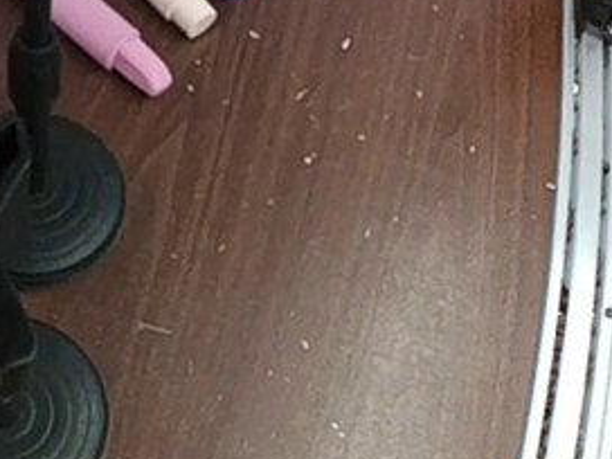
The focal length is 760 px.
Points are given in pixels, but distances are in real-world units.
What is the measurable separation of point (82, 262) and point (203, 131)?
124 millimetres

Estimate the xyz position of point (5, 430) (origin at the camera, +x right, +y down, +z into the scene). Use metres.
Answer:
(-0.150, 0.107, 0.360)

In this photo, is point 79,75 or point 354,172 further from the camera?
point 354,172

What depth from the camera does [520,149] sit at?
551mm

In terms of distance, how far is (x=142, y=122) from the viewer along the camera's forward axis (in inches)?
18.36

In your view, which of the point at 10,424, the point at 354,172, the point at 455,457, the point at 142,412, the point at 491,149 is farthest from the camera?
the point at 491,149

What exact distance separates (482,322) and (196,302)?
186 mm

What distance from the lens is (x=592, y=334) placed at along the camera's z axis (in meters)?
0.515

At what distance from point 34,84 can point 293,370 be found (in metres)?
0.227

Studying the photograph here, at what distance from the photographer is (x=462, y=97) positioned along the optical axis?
55.2 cm

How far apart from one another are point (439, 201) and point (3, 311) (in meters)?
0.370

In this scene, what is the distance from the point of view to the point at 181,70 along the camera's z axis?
489mm

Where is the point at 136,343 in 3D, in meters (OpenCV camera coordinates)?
(-0.094, 0.065, 0.416)

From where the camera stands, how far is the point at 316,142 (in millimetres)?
499

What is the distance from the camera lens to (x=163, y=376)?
1.355 feet

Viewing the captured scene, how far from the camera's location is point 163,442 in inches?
15.74

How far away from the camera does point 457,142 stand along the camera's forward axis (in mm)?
535

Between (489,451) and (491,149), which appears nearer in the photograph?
(489,451)

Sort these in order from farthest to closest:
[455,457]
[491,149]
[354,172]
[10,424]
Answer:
[491,149]
[354,172]
[455,457]
[10,424]

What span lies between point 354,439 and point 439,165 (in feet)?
0.651

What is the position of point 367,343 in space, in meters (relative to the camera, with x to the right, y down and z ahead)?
(0.038, 0.069, 0.458)

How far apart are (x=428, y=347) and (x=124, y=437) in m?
0.192
